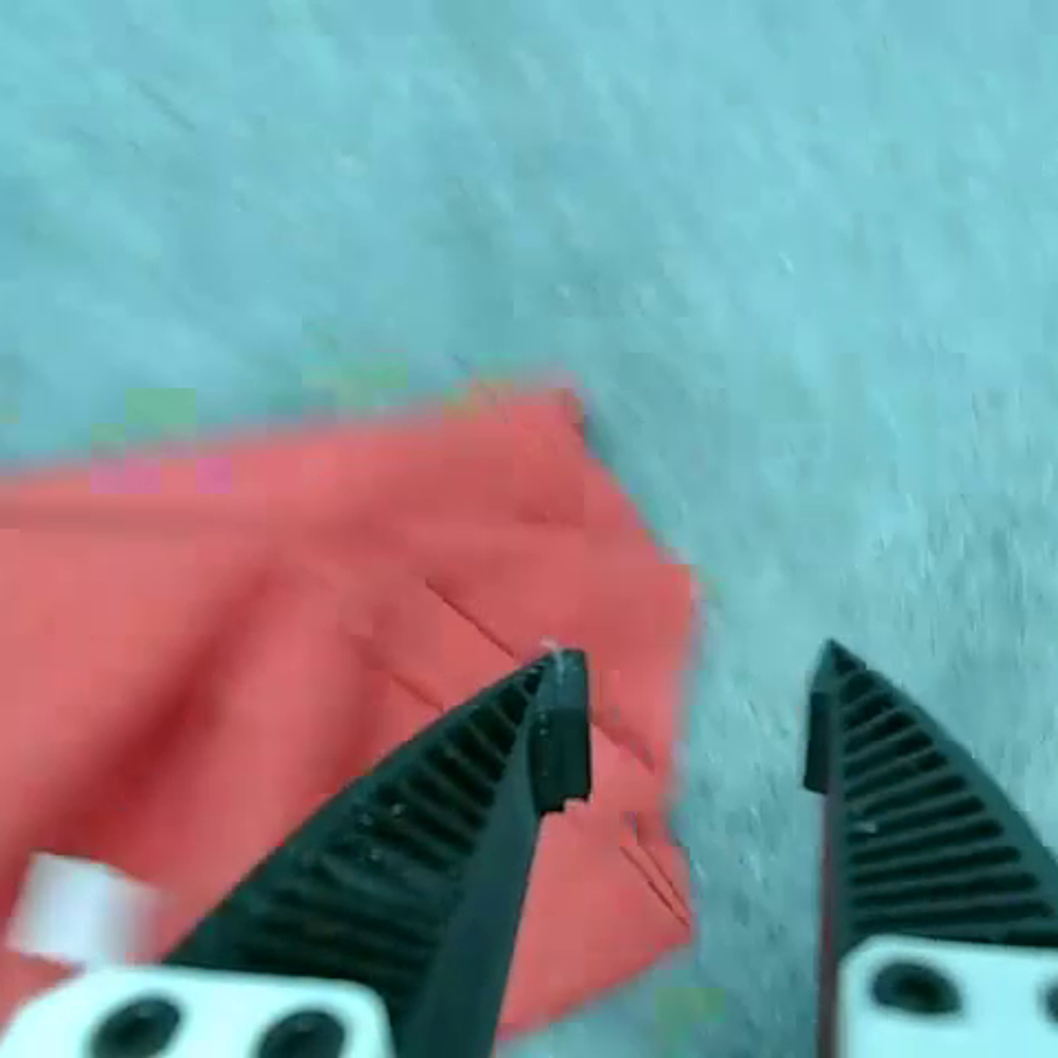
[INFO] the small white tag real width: 25 mm
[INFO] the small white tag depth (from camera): 199 mm
